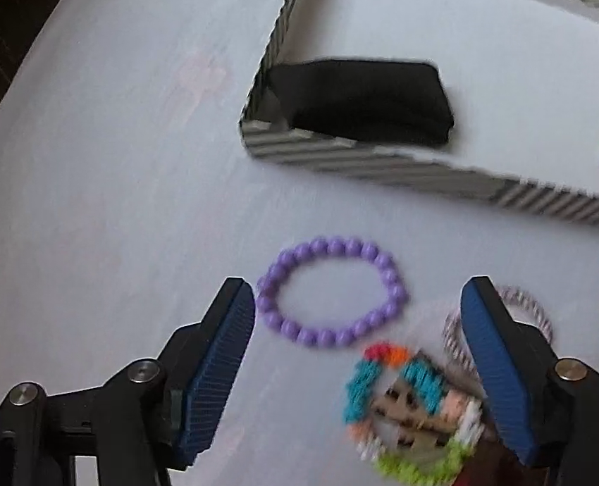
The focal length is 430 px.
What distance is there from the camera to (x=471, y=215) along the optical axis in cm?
23.7

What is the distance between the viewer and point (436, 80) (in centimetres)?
24.2

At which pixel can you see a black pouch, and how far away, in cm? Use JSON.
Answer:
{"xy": [366, 110], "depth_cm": 23.0}

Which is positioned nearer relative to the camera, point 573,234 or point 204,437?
point 204,437

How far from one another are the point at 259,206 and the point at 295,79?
72mm

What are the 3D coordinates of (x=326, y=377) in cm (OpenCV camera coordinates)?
(1.2, 6.7, 20.9)

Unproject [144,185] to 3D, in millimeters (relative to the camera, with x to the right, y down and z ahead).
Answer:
(-92, -31, 243)

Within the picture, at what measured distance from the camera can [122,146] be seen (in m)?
0.252

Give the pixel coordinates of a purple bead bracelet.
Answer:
(331, 301)

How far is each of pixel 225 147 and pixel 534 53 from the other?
247mm

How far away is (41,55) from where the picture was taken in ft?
0.911

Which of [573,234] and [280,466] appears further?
[573,234]

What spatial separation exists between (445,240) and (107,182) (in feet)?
0.660

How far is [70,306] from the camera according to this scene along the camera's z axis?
21.9cm

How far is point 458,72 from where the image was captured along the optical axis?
0.887ft

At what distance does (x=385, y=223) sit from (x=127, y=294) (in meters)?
0.147

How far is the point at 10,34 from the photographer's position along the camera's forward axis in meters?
0.352

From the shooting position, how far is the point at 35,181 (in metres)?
0.244

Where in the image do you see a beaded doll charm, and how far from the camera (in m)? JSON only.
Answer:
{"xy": [412, 413], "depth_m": 0.186}
